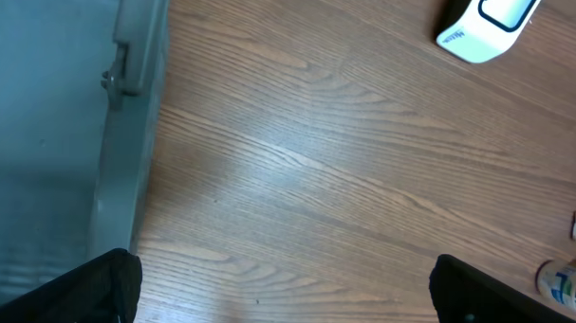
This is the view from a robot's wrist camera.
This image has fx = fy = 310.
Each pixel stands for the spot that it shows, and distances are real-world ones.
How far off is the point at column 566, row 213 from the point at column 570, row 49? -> 28 cm.
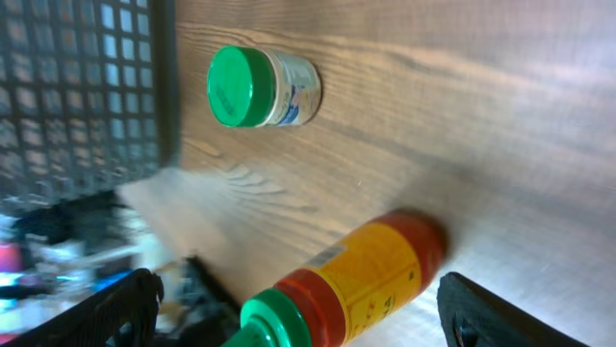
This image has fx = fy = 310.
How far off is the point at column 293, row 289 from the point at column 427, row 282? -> 11 cm.
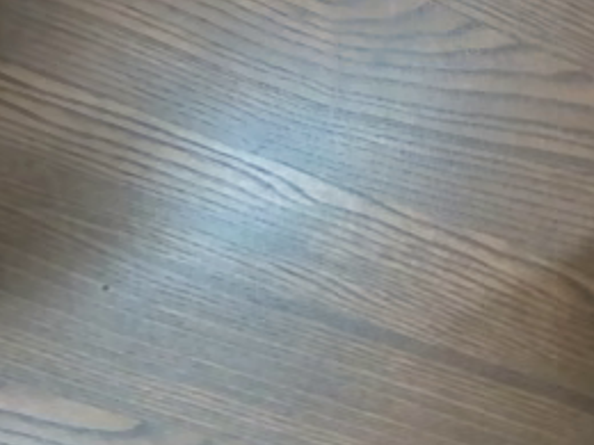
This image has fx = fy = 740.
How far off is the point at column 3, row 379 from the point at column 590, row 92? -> 39 cm.
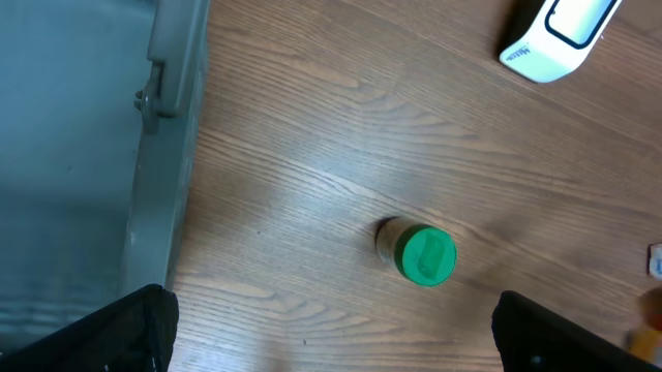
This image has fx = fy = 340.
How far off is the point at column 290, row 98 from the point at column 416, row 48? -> 18 cm.
